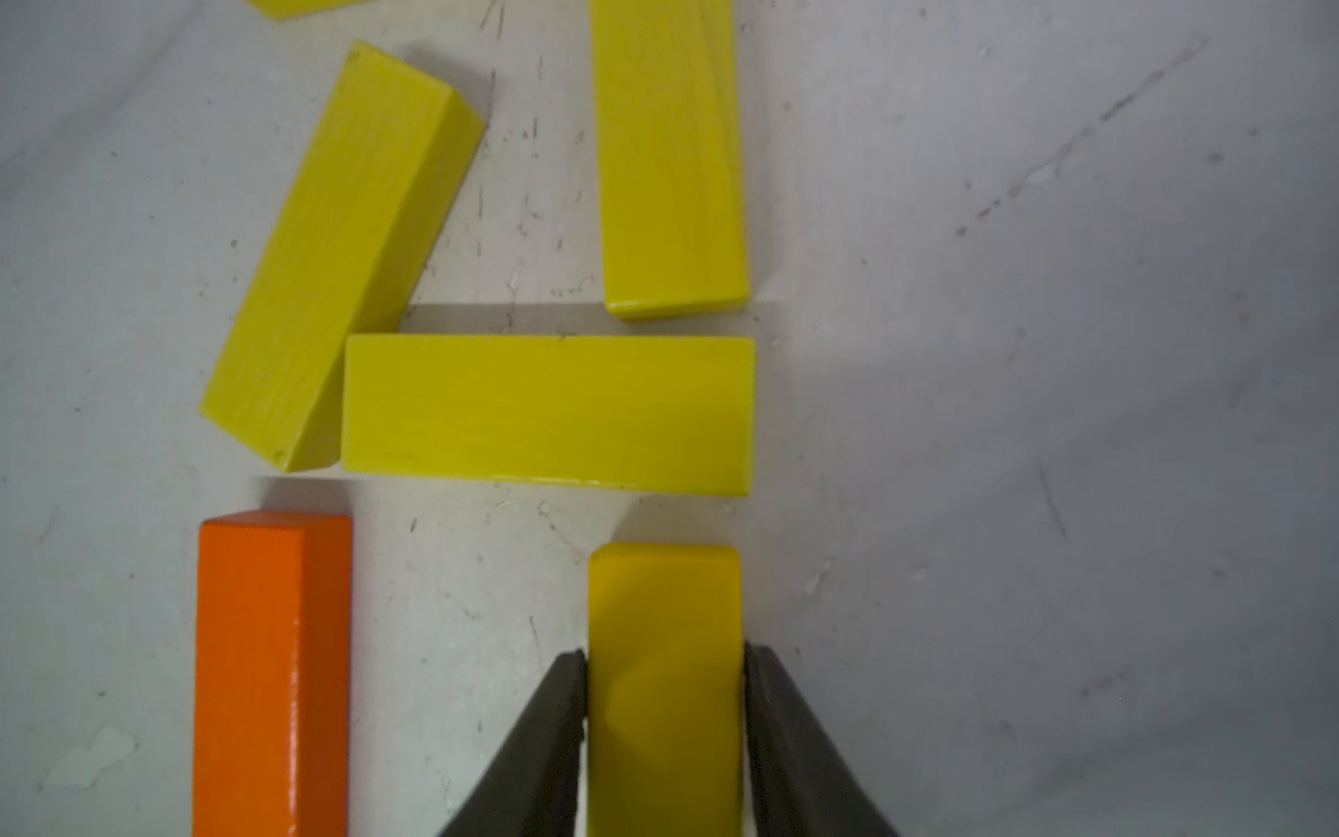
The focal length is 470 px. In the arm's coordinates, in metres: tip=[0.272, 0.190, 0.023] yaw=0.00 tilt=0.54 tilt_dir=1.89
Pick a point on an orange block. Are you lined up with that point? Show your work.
Orange block: at (273, 674)
Where the gripper would land: (665, 680)
Offset right in the image: about -0.089 m
Offset up in the image: about -0.004 m
Image right, in the arm's axes = (cos(yaw), sin(yaw)) = (cos(0.00), sin(0.00)) = (1.000, 0.000)
Image up, in the arm's axes = (-sin(yaw), cos(yaw)) = (0.000, 1.000)
Move = offset right * image right + offset up * image up = -0.089 * (1.000, 0.000) + (-0.004) * (0.000, 1.000) = (-0.089, -0.004) m
Target = tip + move = (0.272, 0.190) + (-0.089, -0.004) = (0.183, 0.186) m
Distance to move = sqrt((-0.089)^2 + (-0.004)^2) = 0.089 m
Lined up (within 0.02 m)? 0.089 >= 0.02, so no
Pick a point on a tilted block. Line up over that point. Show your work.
Tilted block: at (339, 254)
Where the gripper would land: (665, 680)
Offset right in the image: about -0.074 m
Offset up in the image: about 0.085 m
Image right, in the arm's axes = (cos(yaw), sin(yaw)) = (cos(0.00), sin(0.00)) = (1.000, 0.000)
Image up, in the arm's axes = (-sin(yaw), cos(yaw)) = (0.000, 1.000)
Move = offset right * image right + offset up * image up = -0.074 * (1.000, 0.000) + 0.085 * (0.000, 1.000) = (-0.074, 0.085) m
Target = tip + move = (0.272, 0.190) + (-0.074, 0.085) = (0.198, 0.275) m
Distance to move = sqrt((-0.074)^2 + 0.085^2) = 0.113 m
Lined up already (within 0.02 m)? 0.113 >= 0.02, so no
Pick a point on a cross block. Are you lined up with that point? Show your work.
Cross block: at (547, 414)
Where the gripper would land: (665, 680)
Offset right in the image: about -0.024 m
Offset up in the image: about 0.051 m
Image right, in the arm's axes = (cos(yaw), sin(yaw)) = (cos(0.00), sin(0.00)) = (1.000, 0.000)
Image up, in the arm's axes = (-sin(yaw), cos(yaw)) = (0.000, 1.000)
Move = offset right * image right + offset up * image up = -0.024 * (1.000, 0.000) + 0.051 * (0.000, 1.000) = (-0.024, 0.051) m
Target = tip + move = (0.272, 0.190) + (-0.024, 0.051) = (0.248, 0.241) m
Distance to move = sqrt((-0.024)^2 + 0.051^2) = 0.056 m
Lined up (within 0.02 m)? 0.056 >= 0.02, so no
